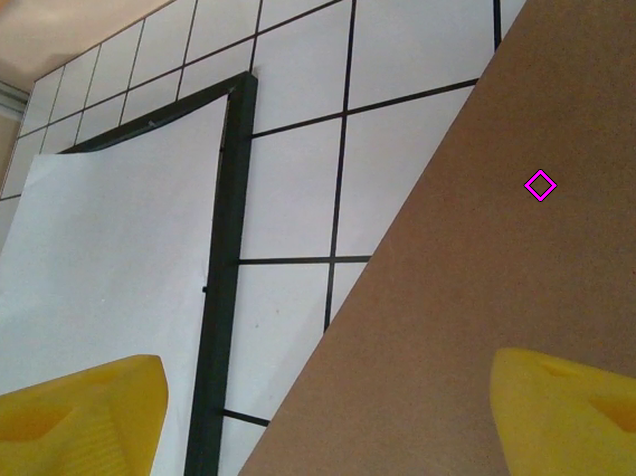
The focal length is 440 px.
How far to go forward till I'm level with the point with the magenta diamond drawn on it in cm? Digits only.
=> 12.8
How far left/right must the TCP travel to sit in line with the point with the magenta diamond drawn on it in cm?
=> 10.6 right
